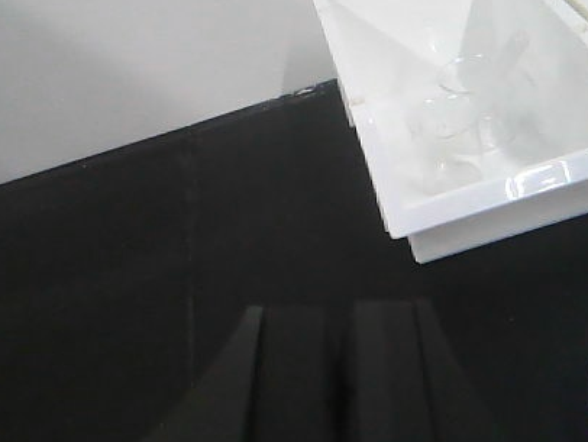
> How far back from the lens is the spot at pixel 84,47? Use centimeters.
Roughly 63.8 centimeters
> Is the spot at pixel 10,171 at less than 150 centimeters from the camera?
Yes
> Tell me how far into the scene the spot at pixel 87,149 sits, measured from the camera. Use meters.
Roughly 0.706 meters
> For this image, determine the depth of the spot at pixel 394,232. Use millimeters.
Roughly 424 millimeters
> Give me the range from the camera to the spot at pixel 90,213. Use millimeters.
Roughly 646 millimeters
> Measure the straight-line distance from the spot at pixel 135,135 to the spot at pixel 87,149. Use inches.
Roughly 1.9 inches
